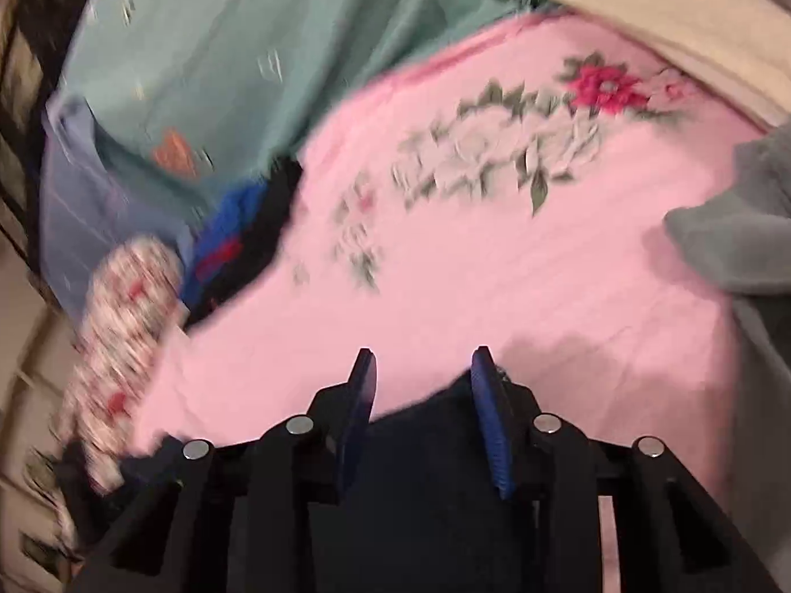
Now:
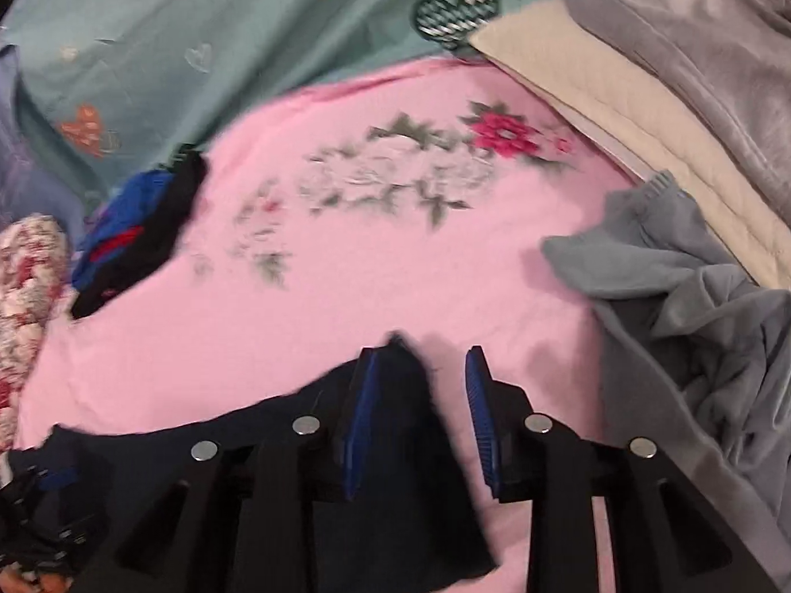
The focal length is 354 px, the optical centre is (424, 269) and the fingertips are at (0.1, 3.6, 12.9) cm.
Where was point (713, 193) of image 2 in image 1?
out of view
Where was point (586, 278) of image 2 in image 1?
[719, 264]
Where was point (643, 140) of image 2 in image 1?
[764, 74]
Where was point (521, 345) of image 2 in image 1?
[646, 355]
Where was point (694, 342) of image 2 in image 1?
out of view
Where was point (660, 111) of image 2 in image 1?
[774, 34]
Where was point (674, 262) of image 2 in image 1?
out of view
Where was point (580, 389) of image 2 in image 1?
[710, 421]
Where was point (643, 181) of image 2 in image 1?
[775, 128]
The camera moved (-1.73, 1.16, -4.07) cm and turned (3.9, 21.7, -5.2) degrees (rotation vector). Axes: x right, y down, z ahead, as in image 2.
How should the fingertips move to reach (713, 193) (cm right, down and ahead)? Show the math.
Same point in image 1: out of view, so can't triangulate
Depth by eye ≈ 16.9 cm
Right of the camera ≈ 18.8 cm
Down from the camera ≈ -4.9 cm
Offset = (right, down, depth) − fingertips = (18.8, -4.9, 16.9) − (0.1, 3.6, 12.9) = (18.7, -8.5, 4.0) cm
If I closed now, would that point be between the fingertips? no
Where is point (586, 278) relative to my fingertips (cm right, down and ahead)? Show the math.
Same point in image 1: (719, 264)
Lens distortion: too large to triangulate
Depth by eye ≈ 19.8 cm
Right of the camera ≈ 9.8 cm
Down from the camera ≈ 0.6 cm
Offset = (right, down, depth) − fingertips = (9.8, 0.6, 19.8) − (0.1, 3.6, 12.9) = (9.7, -3.0, 6.9) cm
If I closed now, would that point be between the fingertips? no
